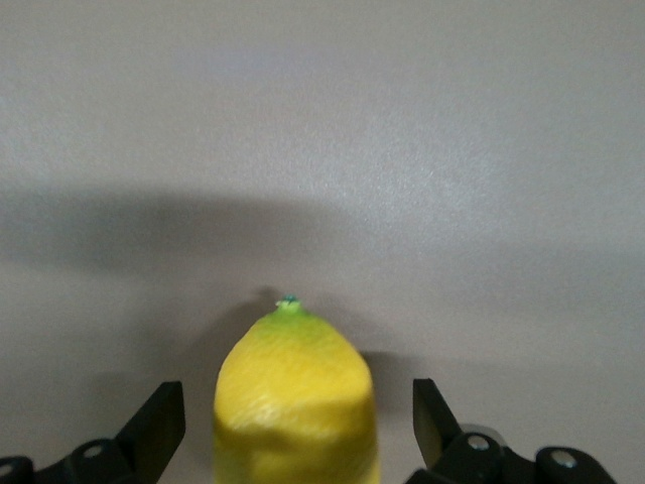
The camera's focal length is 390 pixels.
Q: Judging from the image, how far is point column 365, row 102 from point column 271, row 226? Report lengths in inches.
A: 2.5 inches
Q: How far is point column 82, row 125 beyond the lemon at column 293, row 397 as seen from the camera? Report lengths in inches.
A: 1.5 inches
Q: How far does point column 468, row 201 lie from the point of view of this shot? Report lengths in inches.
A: 6.6 inches
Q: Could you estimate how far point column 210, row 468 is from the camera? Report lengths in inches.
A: 6.7 inches
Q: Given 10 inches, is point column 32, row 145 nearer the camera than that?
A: yes
